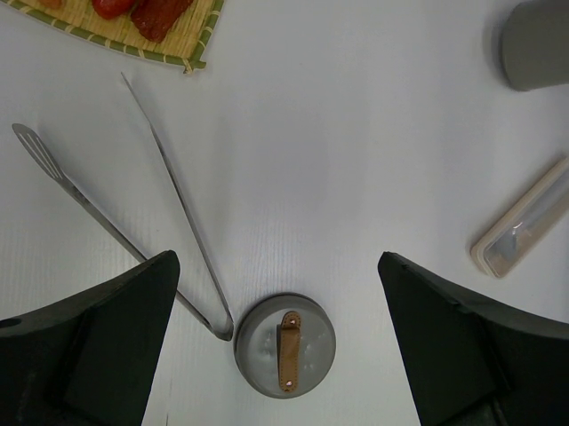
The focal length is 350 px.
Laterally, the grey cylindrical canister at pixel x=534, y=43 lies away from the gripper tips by 28 centimeters to the right.
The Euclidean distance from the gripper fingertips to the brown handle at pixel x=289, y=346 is 22 centimeters.
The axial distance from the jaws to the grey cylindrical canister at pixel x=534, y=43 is 32 centimeters.
